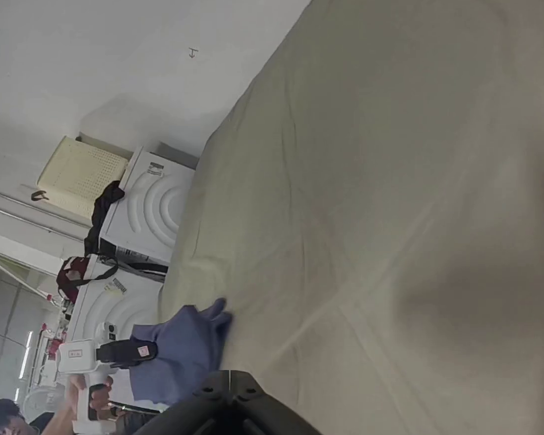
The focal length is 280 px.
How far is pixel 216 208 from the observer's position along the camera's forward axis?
70.4cm

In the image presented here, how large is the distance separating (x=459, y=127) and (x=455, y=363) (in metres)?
0.162

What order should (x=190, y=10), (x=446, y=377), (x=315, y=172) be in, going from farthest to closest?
(x=190, y=10) > (x=315, y=172) > (x=446, y=377)

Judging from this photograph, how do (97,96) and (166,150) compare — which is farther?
(166,150)

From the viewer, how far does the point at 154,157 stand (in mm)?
1399

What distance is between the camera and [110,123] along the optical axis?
138.1 centimetres

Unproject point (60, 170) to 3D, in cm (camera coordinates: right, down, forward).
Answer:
(-116.0, -30.2, 126.6)

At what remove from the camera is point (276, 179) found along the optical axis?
0.440 metres

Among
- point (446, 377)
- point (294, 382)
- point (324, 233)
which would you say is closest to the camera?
point (446, 377)

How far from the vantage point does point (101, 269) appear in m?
1.031

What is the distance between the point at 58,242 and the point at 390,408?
223.3cm

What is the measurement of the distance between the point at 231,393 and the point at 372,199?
20.5cm

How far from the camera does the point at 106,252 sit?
1152 millimetres

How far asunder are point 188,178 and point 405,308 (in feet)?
4.635

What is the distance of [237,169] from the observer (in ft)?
2.201

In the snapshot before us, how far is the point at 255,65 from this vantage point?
1063 millimetres

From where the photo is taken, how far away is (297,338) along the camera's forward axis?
0.254 meters

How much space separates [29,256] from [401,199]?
2.626 metres

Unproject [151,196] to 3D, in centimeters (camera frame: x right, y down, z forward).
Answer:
(-58.4, -11.5, 129.8)

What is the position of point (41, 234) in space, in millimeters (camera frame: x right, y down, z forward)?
(-1689, 77, 1604)

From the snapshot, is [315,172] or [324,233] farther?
[315,172]

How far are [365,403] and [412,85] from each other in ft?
0.900

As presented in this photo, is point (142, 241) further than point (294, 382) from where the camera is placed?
Yes
